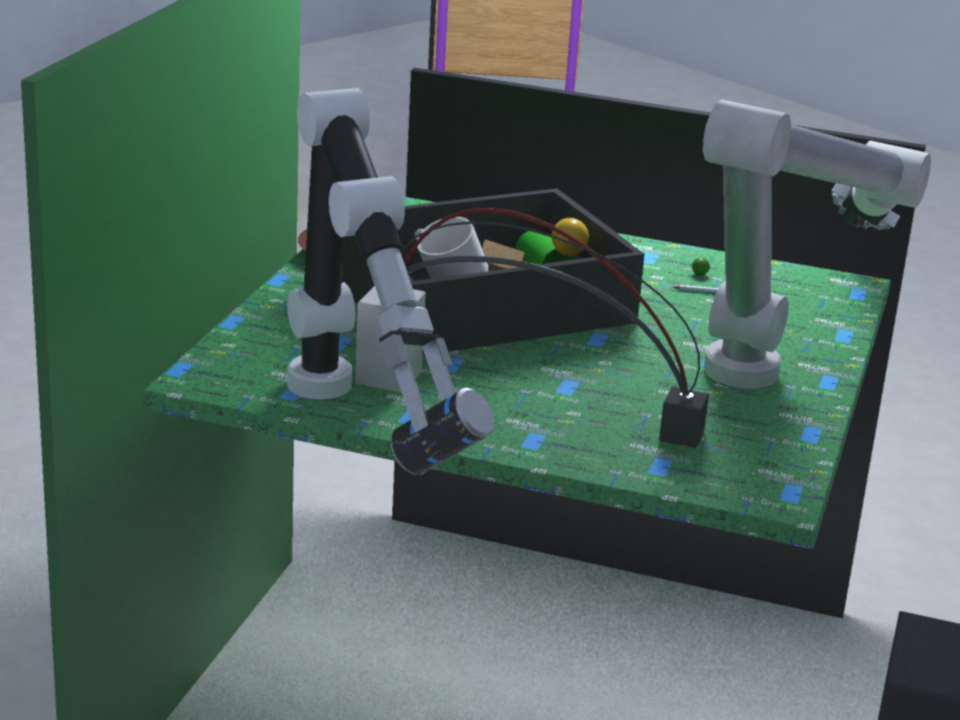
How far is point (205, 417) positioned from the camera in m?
2.547

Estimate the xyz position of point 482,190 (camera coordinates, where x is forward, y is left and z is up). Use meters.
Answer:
(3.534, -0.005, 0.334)

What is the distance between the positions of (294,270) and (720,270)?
2.390ft

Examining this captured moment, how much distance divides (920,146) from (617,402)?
97.1cm

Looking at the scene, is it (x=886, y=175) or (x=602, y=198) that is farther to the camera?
(x=602, y=198)

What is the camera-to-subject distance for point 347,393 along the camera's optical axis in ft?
8.494

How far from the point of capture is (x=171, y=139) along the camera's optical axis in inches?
111.41

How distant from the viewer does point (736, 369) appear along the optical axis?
2.661m

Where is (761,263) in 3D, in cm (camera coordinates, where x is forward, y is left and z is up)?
(257.1, -40.3, 13.8)

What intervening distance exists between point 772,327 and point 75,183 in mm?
1030

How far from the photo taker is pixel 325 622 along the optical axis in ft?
11.663

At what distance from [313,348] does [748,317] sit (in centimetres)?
63.9

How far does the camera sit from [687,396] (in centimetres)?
249.5

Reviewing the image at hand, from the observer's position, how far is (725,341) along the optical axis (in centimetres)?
268.8

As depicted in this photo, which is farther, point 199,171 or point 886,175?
point 199,171

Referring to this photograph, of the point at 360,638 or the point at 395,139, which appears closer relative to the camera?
the point at 360,638

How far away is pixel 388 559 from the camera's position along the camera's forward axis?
12.388 ft
